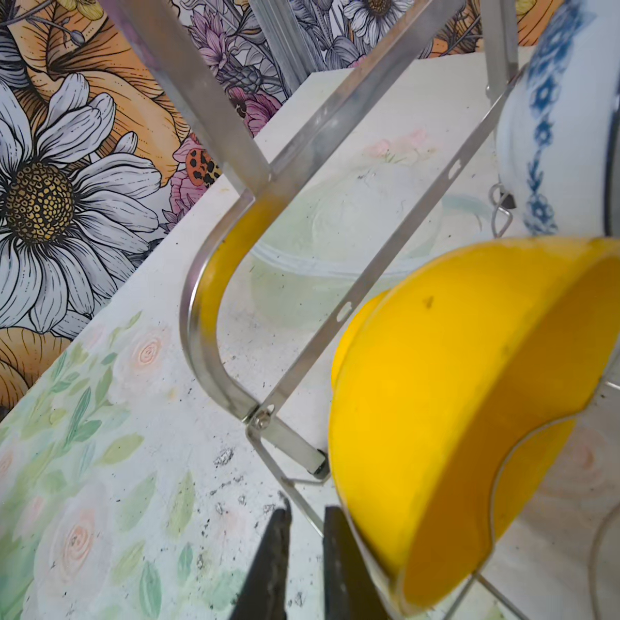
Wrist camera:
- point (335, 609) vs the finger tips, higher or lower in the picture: lower
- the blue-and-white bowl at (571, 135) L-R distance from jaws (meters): 0.075 to the right
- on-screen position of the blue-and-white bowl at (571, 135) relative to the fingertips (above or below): above
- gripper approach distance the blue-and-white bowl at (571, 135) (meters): 0.046
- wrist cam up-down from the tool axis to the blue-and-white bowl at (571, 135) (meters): 0.089 up
